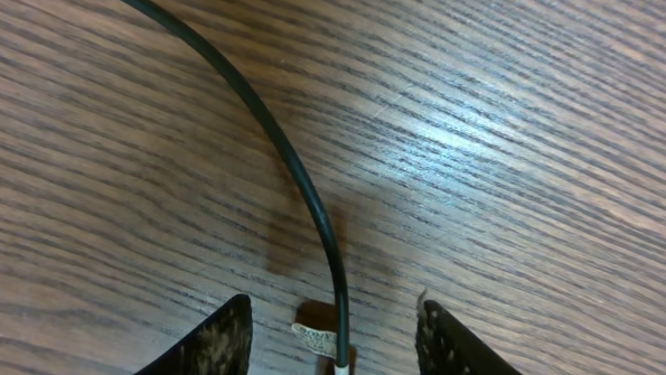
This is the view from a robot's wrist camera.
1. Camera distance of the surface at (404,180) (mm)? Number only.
107
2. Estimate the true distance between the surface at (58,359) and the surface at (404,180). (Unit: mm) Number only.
125
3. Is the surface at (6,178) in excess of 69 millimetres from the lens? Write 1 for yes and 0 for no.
1
